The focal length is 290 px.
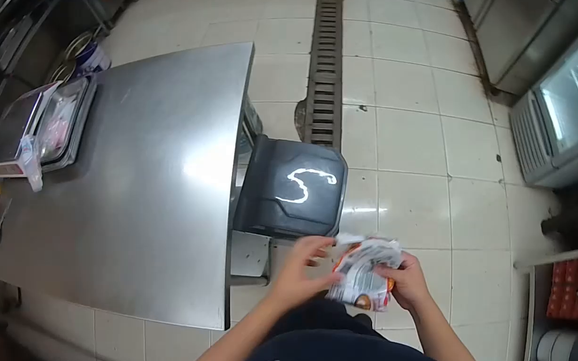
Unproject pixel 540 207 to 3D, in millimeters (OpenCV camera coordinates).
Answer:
(1473, 102, 1243)

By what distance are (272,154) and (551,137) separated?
142.9cm

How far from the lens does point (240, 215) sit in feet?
3.021

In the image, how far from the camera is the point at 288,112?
1.575m

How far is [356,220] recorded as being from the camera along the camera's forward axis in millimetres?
1361

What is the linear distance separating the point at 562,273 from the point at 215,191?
150.3cm

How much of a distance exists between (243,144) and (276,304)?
28.03 inches

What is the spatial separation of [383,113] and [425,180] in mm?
430

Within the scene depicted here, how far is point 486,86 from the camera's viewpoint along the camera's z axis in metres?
1.521

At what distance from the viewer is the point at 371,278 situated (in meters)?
0.433

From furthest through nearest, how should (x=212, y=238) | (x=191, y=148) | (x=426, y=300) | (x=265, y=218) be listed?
(x=265, y=218)
(x=191, y=148)
(x=212, y=238)
(x=426, y=300)

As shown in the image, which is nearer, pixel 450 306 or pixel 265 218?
pixel 265 218

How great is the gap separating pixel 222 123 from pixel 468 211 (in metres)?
1.298

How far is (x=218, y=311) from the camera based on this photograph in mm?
500

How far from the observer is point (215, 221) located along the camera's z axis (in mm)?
554

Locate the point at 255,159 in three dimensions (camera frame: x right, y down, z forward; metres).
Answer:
(-0.112, -0.073, 0.975)

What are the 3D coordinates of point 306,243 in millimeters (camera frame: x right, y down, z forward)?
(26, 97, 445)

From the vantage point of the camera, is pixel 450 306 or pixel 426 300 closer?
pixel 426 300

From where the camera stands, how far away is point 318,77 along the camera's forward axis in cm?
163.2

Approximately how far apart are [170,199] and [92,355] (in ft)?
4.846

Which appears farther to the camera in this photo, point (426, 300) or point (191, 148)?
point (191, 148)

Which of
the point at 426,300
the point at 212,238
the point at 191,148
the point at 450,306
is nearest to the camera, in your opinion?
the point at 426,300

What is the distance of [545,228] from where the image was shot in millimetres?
1114
